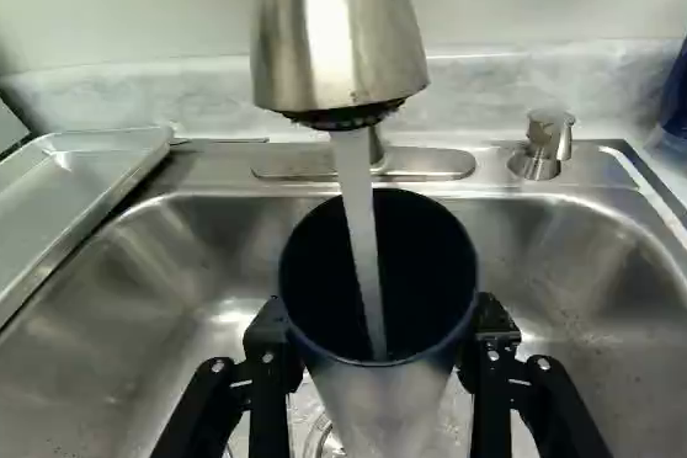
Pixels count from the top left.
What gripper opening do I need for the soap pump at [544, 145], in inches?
About 1.7 in across.

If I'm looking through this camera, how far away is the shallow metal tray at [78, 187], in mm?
Somewhere near 354 mm.

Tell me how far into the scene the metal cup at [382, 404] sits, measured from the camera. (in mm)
109 mm.

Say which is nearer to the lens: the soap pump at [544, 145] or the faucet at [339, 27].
The faucet is in front.

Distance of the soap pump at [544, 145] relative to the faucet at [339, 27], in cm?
It's about 28.0 cm.

